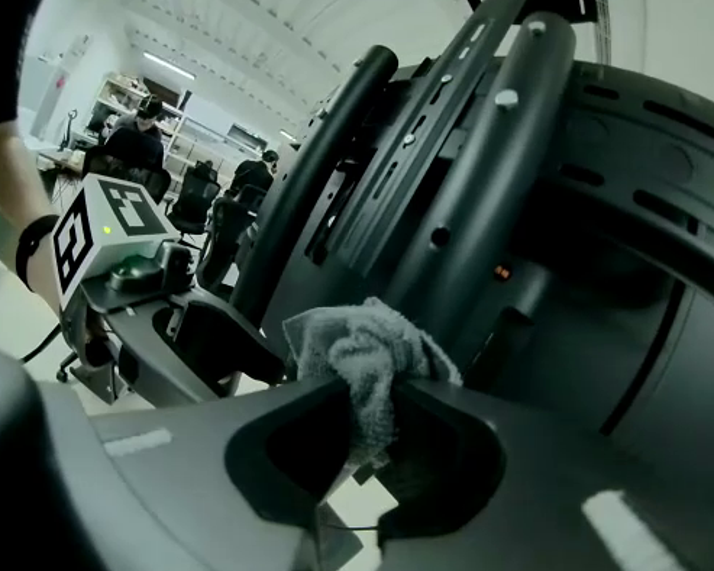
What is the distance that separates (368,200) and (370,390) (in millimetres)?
169

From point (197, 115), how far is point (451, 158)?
5785mm

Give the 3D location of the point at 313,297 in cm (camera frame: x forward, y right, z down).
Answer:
(32.4, -6.5, 1.9)

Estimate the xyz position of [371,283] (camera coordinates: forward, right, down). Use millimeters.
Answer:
(192, 13, -2)

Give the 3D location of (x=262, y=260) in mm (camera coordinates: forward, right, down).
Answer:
(255, -115, -29)

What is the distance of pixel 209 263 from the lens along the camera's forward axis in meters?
1.295

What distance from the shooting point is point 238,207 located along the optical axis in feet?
3.899

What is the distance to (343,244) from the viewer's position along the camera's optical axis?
0.212 m

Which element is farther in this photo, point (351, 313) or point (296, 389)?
point (351, 313)

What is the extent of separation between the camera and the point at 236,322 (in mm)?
167

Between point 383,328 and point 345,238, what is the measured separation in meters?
0.134

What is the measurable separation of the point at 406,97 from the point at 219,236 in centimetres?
142.6

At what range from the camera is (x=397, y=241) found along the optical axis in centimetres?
18.1

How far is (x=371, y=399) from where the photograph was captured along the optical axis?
89mm

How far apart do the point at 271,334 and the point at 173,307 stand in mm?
244

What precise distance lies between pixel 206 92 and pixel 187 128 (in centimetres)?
86.9

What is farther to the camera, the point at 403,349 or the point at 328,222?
the point at 328,222

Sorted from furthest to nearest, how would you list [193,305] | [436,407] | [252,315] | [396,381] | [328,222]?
[328,222]
[252,315]
[193,305]
[396,381]
[436,407]

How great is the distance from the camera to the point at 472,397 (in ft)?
0.222

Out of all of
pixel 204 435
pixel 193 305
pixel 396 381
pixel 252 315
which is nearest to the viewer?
pixel 204 435

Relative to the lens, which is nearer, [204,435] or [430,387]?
[204,435]

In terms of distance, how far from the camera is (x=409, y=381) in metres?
0.087

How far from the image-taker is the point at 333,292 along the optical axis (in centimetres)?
29.4
